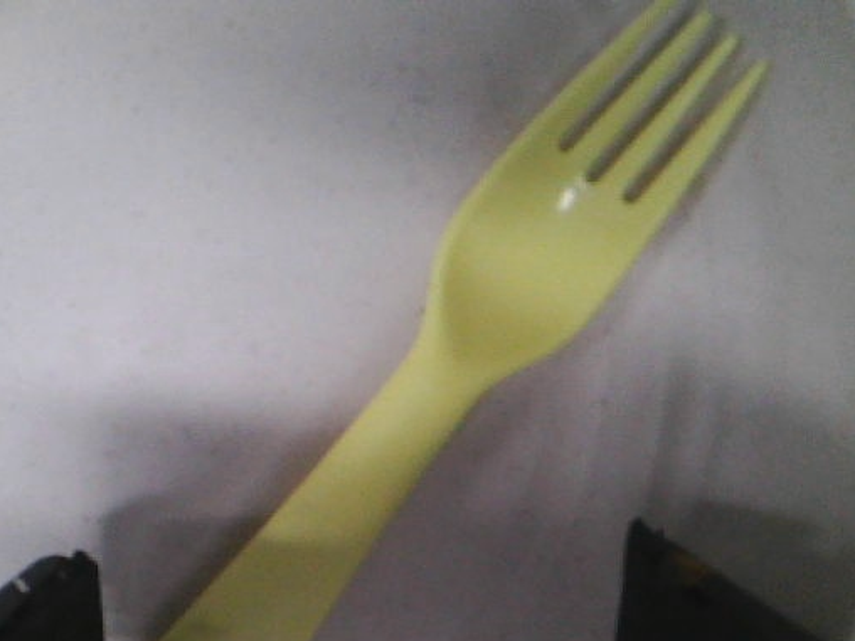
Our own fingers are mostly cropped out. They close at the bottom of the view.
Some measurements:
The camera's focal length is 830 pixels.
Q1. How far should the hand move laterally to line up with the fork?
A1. 0.026 m right, more or less.

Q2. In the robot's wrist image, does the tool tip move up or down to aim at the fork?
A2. In the picture, up.

